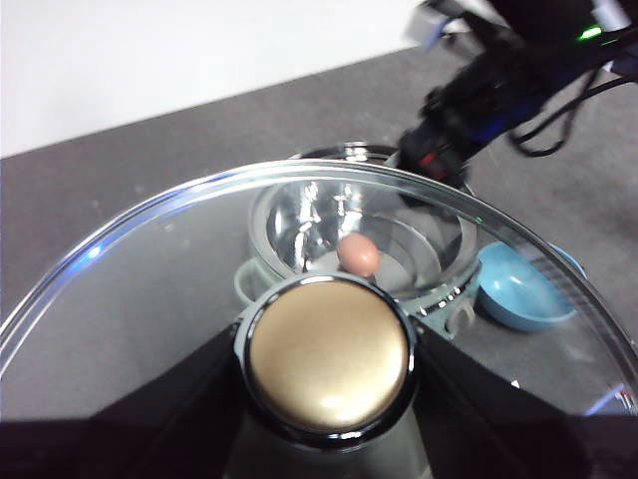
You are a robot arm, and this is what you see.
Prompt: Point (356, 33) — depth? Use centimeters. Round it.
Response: 96

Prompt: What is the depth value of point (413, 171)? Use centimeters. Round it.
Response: 42

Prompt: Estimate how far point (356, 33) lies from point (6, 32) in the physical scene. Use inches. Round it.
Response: 25

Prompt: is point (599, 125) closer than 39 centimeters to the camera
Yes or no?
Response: no

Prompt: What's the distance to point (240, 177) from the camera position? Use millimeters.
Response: 190

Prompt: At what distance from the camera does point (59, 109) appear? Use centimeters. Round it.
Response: 76

